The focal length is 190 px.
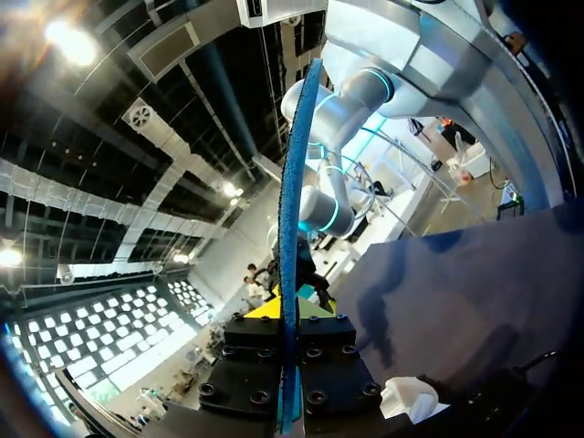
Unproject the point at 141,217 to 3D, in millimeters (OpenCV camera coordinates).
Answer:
(-4599, -186, 4687)

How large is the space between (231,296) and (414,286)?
27.906 ft

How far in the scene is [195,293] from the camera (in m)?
7.848

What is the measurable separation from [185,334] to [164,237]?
4152mm

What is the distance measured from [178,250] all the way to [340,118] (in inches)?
351.70

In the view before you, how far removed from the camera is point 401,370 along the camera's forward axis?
0.779ft

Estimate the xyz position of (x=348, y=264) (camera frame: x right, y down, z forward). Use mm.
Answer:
(471, 331, 1507)

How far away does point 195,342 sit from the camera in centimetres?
606.6

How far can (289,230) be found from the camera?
0.078m

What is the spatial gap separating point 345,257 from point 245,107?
5.769 meters

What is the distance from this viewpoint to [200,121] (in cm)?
467.1

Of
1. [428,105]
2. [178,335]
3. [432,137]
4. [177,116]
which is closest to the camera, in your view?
[428,105]

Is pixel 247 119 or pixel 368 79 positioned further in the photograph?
pixel 247 119

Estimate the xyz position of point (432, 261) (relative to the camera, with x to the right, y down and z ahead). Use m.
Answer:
(0.385, 0.103, 0.415)

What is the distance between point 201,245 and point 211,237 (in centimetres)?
61.2

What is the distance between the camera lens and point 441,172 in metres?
2.363

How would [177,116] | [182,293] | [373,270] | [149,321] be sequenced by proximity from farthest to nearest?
[182,293]
[149,321]
[177,116]
[373,270]

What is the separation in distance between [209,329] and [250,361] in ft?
28.298

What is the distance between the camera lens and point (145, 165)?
4.219m

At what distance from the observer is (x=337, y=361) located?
0.199 feet

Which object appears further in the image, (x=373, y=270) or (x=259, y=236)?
(x=259, y=236)

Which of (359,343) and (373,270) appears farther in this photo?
(373,270)

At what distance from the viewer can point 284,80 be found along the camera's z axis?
5272 millimetres
